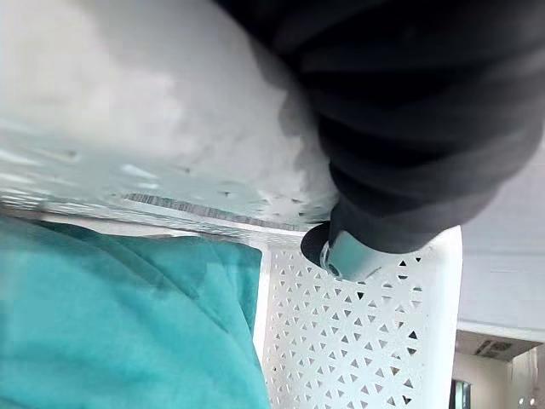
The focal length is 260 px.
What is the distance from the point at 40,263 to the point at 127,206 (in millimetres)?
39

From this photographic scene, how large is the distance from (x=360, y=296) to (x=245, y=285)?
87mm

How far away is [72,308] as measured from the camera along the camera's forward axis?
105 millimetres

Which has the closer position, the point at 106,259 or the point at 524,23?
the point at 524,23

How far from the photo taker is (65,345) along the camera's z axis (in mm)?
101

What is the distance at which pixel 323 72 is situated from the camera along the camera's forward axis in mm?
50

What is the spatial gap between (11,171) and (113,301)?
0.241 feet

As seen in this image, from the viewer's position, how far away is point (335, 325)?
7.86 inches

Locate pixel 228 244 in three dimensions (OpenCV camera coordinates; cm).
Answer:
(-3.6, 2.2, 18.3)

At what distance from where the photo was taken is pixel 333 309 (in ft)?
0.666

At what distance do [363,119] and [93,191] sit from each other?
0.082 m

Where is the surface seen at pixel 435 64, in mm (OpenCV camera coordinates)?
(25, -24, 41)

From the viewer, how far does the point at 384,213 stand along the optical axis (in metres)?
0.060

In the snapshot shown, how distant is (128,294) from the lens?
0.396 ft

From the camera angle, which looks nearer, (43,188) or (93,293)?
(43,188)

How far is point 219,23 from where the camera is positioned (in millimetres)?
41

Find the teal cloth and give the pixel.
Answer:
(110, 324)
